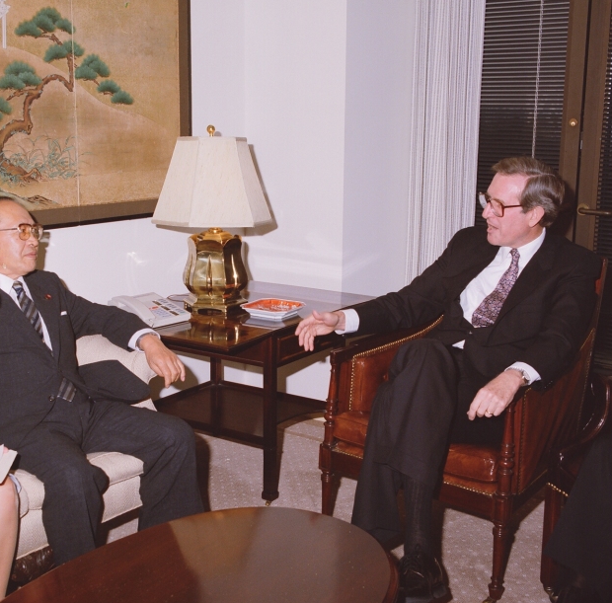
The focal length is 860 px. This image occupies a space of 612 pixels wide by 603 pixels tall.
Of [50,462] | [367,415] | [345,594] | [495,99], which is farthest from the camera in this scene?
[495,99]

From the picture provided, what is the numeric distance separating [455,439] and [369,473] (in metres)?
0.31

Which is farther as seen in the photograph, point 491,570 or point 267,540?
point 491,570

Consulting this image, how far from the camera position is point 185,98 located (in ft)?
12.8

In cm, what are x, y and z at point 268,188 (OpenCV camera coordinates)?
(-18, -55, 420)

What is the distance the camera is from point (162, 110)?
3.81 m

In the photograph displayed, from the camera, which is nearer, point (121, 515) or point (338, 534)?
point (338, 534)

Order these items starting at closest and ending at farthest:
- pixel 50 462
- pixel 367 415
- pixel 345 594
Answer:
pixel 345 594 < pixel 50 462 < pixel 367 415

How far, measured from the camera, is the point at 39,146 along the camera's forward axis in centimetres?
331

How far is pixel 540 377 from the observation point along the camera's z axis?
274cm

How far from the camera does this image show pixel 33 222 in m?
2.74

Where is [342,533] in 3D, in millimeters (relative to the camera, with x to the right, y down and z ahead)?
(91, 593, 2200)

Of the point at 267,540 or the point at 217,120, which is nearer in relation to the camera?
the point at 267,540

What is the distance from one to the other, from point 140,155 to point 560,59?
6.13 feet

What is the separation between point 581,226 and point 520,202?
3.14ft

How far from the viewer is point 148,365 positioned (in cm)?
298

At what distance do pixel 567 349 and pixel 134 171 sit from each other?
196 cm

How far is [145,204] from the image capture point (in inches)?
149

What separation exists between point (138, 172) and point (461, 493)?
1962mm

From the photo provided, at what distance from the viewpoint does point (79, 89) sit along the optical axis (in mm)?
3430

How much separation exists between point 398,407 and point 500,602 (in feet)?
2.22

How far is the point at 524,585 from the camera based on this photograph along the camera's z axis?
2.79m

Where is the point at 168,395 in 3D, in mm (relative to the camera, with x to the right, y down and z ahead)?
(-656, 446, 4056)
